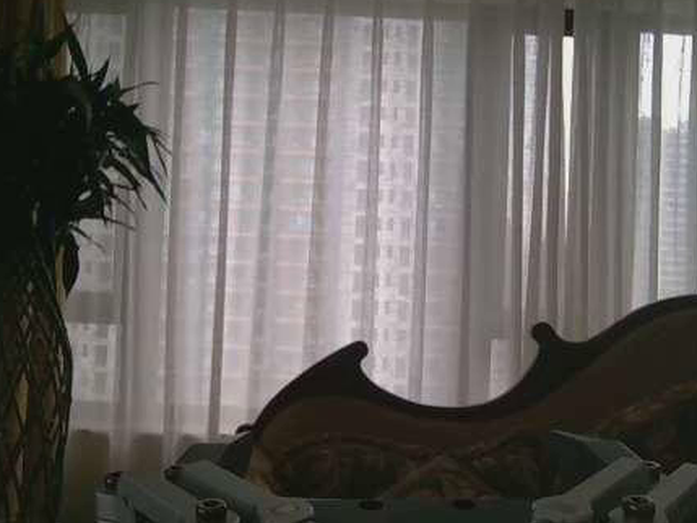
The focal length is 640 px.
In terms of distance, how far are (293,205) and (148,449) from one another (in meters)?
1.075

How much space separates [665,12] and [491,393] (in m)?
1.667

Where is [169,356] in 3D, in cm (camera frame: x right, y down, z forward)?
(-67.4, 36.0, 241.4)

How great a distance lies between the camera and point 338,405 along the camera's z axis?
1800 mm

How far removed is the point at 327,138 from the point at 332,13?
48.6cm

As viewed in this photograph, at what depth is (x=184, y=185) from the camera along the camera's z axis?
97.21 inches

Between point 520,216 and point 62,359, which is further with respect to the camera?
point 520,216

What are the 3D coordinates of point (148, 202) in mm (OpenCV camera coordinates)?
(-759, -223, 2467)

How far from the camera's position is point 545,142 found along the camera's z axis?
8.178ft

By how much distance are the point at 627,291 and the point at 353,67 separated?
54.21 inches

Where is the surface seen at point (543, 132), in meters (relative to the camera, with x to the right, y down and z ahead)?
(0.759, -0.502, 2.496)

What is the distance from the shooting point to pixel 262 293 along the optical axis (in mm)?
2434

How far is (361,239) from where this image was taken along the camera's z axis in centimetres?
245.1

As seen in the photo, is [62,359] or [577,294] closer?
[62,359]

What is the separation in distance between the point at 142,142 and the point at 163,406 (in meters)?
1.023

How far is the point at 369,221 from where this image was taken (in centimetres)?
245.6

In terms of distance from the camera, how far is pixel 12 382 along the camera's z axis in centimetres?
171.5

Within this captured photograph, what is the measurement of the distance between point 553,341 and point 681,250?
972 millimetres

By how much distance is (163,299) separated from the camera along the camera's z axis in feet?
8.031

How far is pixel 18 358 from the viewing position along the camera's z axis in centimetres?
172.9

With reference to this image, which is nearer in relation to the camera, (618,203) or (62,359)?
(62,359)
